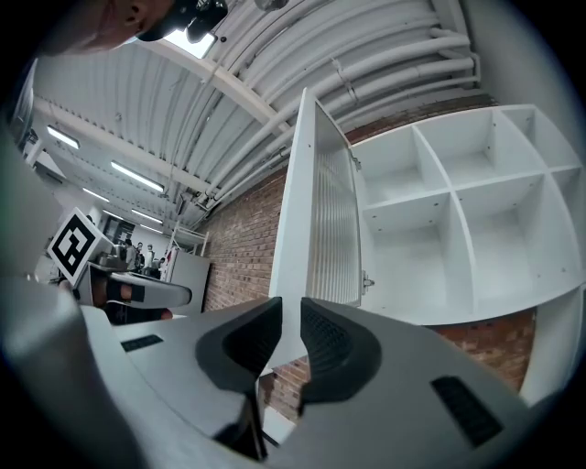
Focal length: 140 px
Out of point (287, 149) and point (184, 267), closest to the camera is point (287, 149).
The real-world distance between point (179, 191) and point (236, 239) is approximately 2.5 m.
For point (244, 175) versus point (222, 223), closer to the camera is point (244, 175).
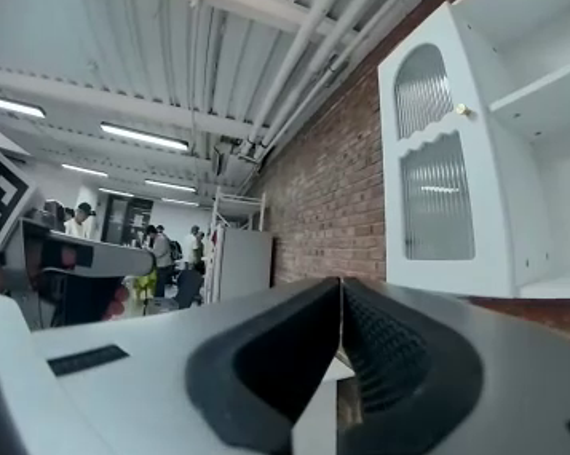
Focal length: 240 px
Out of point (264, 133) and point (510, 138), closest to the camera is point (510, 138).
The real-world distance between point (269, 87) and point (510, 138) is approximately 2.4 m.
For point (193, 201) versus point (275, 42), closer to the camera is point (275, 42).
